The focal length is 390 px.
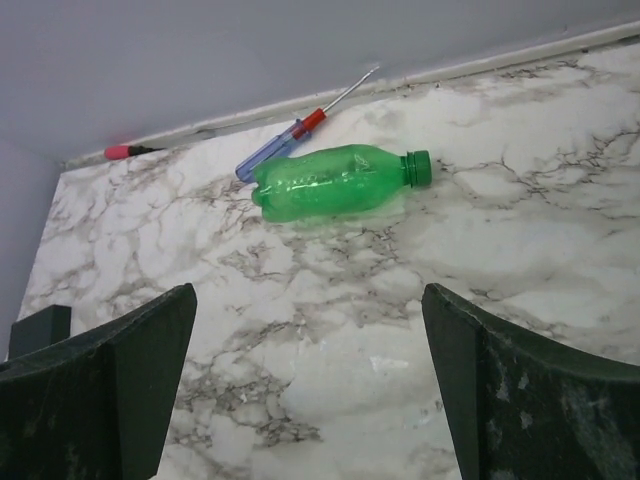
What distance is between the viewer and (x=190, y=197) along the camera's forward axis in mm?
497

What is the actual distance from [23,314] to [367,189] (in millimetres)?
590

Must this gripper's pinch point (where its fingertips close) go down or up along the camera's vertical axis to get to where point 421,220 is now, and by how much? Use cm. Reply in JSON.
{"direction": "up", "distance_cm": 3.9}

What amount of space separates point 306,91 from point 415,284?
26.4 cm

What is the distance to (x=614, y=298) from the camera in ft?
0.87

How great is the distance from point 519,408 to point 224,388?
14.22 inches

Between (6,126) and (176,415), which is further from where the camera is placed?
(6,126)

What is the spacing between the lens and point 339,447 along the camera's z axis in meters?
0.32

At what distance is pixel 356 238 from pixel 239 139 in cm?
21.7

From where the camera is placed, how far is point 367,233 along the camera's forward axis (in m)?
0.37

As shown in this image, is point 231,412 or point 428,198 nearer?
point 428,198

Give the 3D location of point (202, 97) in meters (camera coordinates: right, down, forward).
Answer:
(-0.151, -0.182, 0.488)

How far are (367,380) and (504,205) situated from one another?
7.19 inches

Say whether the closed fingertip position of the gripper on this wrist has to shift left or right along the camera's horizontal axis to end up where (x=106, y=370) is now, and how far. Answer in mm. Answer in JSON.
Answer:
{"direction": "left", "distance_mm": 44}

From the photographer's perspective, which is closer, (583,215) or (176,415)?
(583,215)

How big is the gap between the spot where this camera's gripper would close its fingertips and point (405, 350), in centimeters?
19.8

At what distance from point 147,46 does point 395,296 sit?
14.38 inches

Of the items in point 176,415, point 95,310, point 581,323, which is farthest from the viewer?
point 95,310

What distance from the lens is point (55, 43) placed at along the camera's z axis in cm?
42.3

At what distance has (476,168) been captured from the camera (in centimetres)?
33.6

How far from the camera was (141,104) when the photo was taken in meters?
0.52

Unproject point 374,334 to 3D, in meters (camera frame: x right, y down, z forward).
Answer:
(0.044, 0.079, 0.336)

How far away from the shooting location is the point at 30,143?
2.154 feet

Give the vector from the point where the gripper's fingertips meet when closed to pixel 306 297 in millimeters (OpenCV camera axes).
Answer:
(-10, 33, 229)

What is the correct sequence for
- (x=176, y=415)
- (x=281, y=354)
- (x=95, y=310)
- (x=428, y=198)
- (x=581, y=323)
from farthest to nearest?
(x=95, y=310) > (x=176, y=415) > (x=281, y=354) > (x=428, y=198) > (x=581, y=323)

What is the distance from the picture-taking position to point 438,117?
367 mm

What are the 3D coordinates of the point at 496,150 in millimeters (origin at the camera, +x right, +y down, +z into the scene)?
(148, -79, 332)
